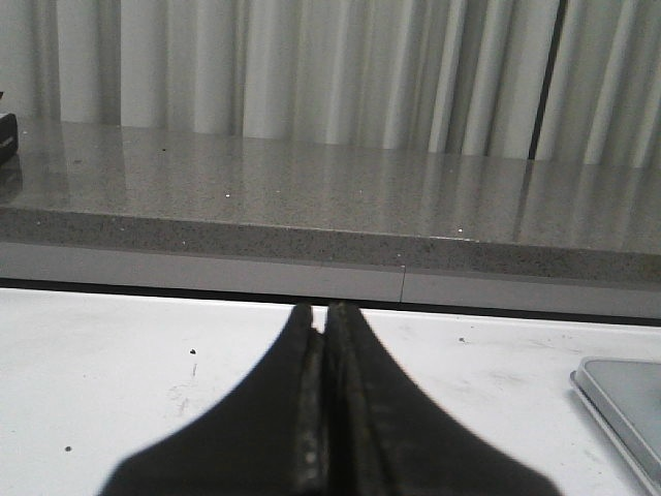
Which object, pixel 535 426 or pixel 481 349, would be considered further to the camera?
pixel 481 349

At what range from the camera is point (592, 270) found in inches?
23.27

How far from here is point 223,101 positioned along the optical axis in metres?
1.16

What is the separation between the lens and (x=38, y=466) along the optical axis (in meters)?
0.34

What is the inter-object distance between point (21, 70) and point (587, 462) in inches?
47.72

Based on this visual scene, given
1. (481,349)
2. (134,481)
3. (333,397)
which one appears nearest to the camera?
(134,481)

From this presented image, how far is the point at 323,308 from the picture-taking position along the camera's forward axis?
0.59 metres

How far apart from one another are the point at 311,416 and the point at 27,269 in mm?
613

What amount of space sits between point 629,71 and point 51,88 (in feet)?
4.24

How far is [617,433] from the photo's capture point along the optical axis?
388mm

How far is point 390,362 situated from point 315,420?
0.02m

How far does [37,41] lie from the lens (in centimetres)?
108.6

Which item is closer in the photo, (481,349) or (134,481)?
(134,481)

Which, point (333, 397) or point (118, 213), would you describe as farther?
point (118, 213)

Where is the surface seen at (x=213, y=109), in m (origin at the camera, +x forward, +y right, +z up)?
(1.147, -0.267, 0.262)

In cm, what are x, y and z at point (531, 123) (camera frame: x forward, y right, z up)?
(117.5, 46.1, 23.4)

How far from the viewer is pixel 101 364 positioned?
455 millimetres

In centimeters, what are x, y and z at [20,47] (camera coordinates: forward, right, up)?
(107.0, -65.3, 37.3)

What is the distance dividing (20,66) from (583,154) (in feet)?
4.17

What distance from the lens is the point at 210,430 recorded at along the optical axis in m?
0.07

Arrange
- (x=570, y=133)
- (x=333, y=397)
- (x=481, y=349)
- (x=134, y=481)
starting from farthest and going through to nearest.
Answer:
(x=570, y=133) > (x=481, y=349) > (x=333, y=397) > (x=134, y=481)

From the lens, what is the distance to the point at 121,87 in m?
1.10

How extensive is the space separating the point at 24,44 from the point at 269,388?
1242 millimetres
